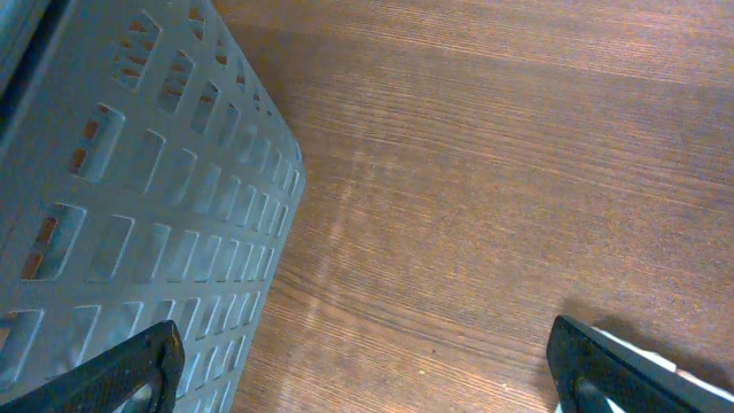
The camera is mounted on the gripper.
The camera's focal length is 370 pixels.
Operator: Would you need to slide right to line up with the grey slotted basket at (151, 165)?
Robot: no
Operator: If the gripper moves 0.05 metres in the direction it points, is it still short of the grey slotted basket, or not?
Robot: yes
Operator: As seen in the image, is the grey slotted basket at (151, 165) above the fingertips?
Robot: yes
